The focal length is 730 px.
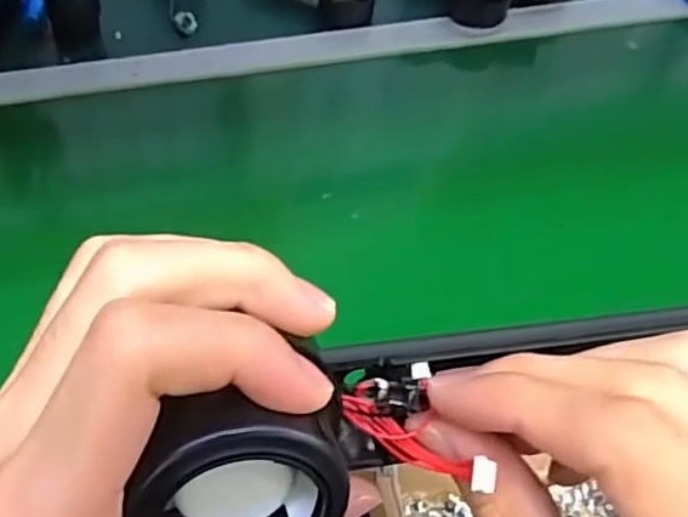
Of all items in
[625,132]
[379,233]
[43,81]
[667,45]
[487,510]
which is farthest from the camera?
[379,233]

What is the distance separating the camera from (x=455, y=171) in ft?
8.50

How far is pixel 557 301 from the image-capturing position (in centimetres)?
246.8

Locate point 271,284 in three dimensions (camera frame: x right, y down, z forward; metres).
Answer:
(-0.016, 0.006, 0.153)

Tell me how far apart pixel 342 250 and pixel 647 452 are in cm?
273.1

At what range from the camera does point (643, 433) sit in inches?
5.47

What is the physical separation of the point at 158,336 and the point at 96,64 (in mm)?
698

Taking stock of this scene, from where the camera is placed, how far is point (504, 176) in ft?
8.08

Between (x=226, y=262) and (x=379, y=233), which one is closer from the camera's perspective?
(x=226, y=262)

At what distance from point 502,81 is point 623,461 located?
2.31 m

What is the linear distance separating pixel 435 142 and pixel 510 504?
2.47 metres

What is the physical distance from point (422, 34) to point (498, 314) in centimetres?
181.2

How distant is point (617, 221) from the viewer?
2279mm

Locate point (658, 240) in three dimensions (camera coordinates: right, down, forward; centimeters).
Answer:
(87.0, -3.8, 221.1)

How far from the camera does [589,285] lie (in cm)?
239.3

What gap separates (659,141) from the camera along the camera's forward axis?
6.848ft

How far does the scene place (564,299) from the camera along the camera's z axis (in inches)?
96.61

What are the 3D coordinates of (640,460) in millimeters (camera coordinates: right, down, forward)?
(53, 37, 137)

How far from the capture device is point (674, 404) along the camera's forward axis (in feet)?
0.49

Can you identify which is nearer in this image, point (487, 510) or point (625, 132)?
point (487, 510)

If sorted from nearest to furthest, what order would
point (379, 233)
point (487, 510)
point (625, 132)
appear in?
point (487, 510) → point (625, 132) → point (379, 233)

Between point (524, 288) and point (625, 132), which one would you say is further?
point (524, 288)

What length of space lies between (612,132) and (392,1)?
1419 millimetres
